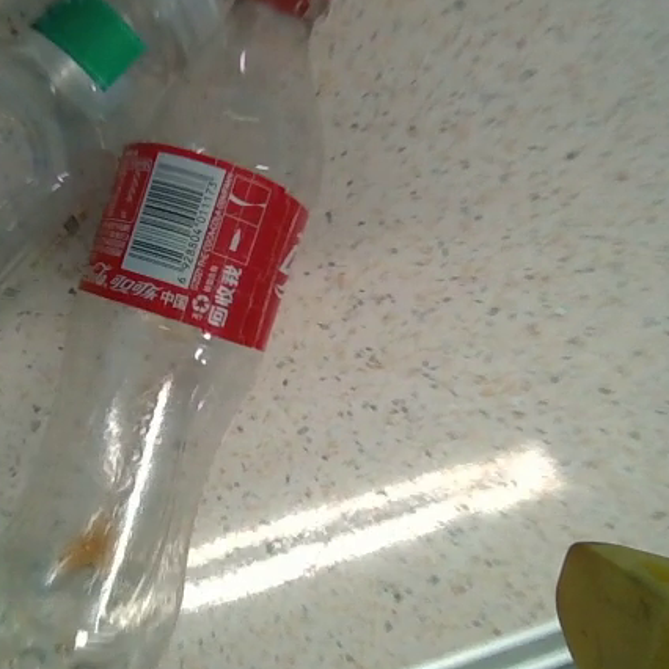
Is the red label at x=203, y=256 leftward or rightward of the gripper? Left.
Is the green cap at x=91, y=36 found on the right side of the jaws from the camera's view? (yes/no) No.
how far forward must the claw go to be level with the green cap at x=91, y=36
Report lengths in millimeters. Approx. 123 mm.
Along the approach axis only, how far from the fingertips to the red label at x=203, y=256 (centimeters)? Approx. 9.1 cm.
